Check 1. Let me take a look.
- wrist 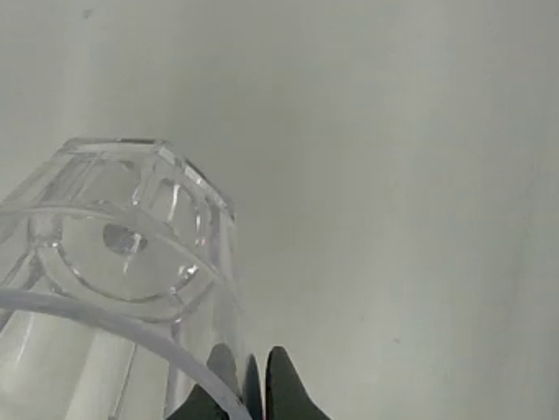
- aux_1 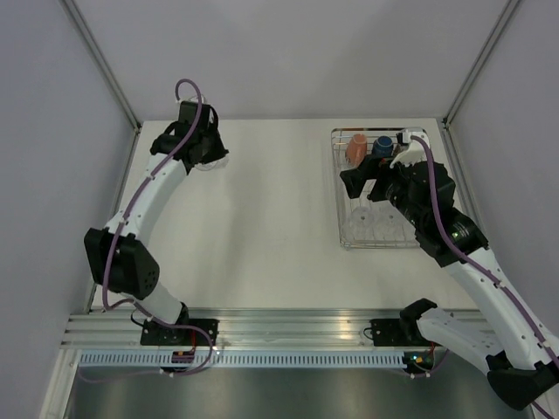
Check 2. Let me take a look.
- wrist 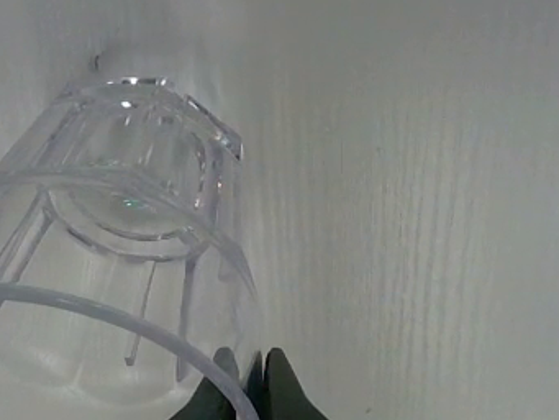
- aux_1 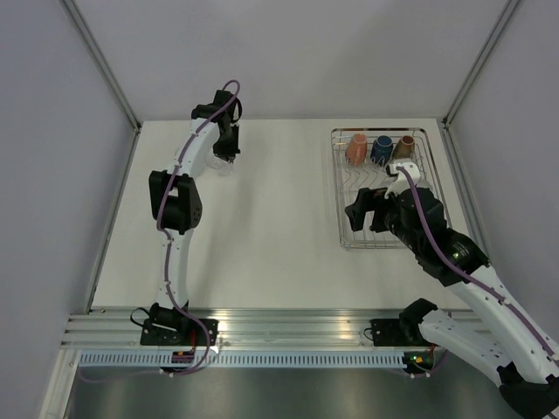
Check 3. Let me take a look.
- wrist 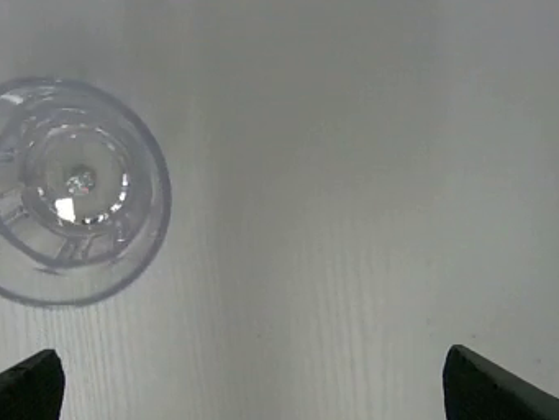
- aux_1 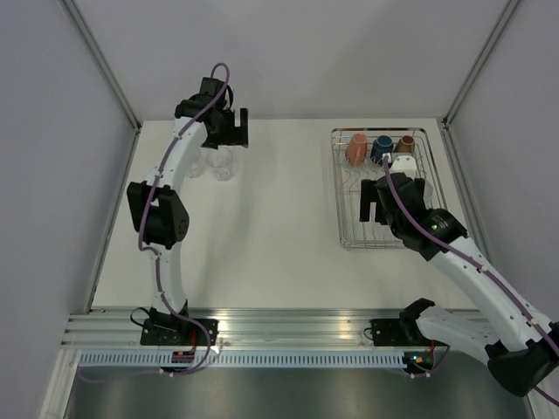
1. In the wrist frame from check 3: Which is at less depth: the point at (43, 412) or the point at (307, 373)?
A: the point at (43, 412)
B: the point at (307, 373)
A
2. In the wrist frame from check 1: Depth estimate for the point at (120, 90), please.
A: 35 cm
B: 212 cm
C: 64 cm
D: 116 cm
A
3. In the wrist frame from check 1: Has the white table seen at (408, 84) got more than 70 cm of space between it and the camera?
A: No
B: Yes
A
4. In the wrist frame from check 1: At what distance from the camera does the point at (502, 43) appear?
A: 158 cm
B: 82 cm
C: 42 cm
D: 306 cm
C
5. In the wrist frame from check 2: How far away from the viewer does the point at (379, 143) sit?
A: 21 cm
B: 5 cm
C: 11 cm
A
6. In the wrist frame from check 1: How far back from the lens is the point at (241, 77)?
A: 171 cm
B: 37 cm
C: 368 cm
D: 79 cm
B
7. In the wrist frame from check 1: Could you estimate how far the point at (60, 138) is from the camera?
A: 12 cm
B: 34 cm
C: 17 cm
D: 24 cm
B
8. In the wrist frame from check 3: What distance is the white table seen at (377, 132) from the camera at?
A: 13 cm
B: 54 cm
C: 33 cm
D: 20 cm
C
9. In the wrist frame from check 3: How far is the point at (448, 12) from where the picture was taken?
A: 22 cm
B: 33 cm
B
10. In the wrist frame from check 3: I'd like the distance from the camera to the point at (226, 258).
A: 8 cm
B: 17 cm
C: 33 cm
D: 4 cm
C
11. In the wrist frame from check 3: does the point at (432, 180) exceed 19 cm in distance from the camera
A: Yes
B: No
A
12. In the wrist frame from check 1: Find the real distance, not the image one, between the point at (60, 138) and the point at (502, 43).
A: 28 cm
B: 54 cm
A
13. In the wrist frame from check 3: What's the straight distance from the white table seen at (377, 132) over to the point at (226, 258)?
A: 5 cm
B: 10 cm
B
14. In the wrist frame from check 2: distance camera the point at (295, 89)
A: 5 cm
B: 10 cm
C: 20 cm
C
